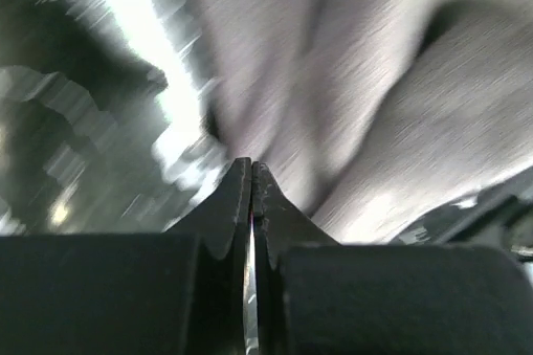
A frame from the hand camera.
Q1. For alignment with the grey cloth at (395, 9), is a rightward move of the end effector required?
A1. Yep

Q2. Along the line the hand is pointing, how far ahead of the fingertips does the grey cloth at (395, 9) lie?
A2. 2.8 inches

